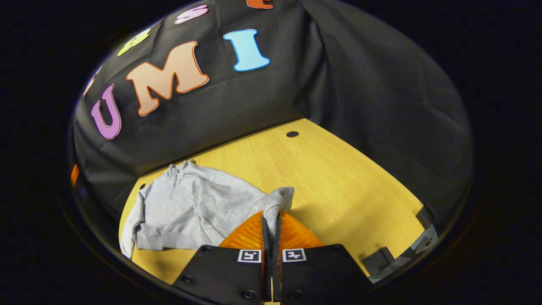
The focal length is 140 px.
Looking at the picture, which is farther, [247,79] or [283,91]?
[283,91]

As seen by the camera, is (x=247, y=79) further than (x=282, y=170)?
Yes

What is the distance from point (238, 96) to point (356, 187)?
0.58 m

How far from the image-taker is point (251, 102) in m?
0.57

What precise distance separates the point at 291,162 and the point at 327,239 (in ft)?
0.93

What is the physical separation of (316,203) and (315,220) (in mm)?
48

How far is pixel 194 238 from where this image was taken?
239mm

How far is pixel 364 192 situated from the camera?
263 mm

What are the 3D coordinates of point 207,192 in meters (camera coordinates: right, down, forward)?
(-0.177, 0.113, 0.331)

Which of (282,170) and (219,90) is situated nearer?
(282,170)

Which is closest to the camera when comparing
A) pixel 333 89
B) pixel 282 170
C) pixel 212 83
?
pixel 282 170

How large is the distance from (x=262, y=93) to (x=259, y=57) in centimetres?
21.0

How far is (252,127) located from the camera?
63.6 cm

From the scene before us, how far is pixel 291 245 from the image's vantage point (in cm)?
7.7

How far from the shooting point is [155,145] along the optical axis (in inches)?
19.65

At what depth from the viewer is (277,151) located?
1.622 ft

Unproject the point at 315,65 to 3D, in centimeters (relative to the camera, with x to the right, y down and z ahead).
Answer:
(23.1, -54.6, 53.6)

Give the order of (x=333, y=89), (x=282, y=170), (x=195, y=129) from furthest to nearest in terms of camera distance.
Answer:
(x=333, y=89) → (x=195, y=129) → (x=282, y=170)

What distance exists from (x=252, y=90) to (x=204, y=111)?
0.24 meters

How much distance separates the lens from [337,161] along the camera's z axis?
37.6 cm

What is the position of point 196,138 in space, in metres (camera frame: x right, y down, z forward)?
(-0.357, -0.095, 0.572)

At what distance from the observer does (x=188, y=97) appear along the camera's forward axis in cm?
45.8

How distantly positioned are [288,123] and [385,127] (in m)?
0.53
